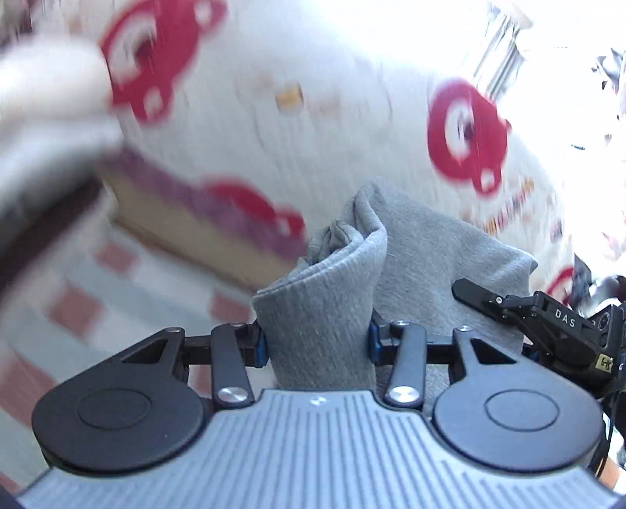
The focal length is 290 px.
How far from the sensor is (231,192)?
0.44 meters

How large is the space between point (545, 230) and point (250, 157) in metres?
0.74

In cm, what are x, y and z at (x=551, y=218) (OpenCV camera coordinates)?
(63.8, -8.1, 60.1)

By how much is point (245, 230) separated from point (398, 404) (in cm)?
44.1

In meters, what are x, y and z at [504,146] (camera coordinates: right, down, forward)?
(0.404, -0.219, 0.509)

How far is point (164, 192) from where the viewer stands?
41.8 centimetres

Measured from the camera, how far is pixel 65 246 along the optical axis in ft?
0.83

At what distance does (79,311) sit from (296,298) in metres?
0.33

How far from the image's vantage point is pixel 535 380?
0.06 metres

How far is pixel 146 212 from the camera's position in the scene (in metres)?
0.43

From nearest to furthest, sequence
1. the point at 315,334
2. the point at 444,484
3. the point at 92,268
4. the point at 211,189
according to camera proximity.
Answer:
the point at 444,484 < the point at 315,334 < the point at 92,268 < the point at 211,189

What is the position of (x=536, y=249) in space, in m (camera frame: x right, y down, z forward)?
(0.581, 0.005, 0.616)

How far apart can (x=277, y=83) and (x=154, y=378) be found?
0.43 metres

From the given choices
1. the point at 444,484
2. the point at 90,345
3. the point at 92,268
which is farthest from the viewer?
the point at 92,268

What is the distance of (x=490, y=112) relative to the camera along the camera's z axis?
1.573 ft

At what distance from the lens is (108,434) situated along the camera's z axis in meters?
0.04

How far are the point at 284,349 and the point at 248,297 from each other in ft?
1.31

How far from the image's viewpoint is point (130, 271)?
37.9cm

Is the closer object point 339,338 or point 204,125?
point 339,338

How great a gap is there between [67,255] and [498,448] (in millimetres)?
407

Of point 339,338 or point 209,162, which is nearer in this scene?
point 339,338

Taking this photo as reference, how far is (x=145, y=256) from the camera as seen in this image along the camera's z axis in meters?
0.42

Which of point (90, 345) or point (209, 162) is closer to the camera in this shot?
point (90, 345)
